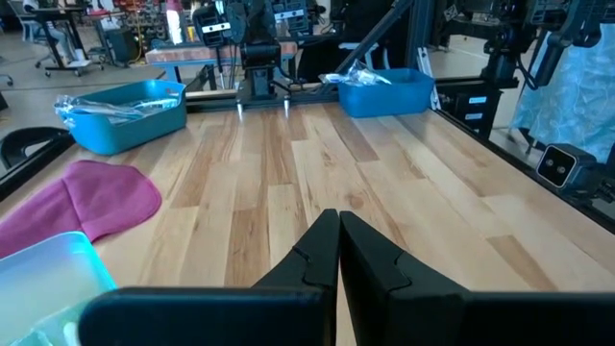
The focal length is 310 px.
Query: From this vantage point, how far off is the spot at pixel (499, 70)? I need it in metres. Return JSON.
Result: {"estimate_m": 0.768}
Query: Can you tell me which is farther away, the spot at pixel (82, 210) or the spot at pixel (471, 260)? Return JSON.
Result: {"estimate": "spot at pixel (82, 210)"}
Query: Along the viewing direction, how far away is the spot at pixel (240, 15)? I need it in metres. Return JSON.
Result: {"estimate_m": 0.497}
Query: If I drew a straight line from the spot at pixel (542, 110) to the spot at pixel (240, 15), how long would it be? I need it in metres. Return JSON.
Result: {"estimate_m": 2.486}
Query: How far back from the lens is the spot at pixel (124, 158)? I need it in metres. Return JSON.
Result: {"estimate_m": 0.530}
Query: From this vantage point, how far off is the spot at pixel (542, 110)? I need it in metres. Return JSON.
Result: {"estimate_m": 2.212}
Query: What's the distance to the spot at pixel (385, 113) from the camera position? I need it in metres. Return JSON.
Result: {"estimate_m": 0.651}
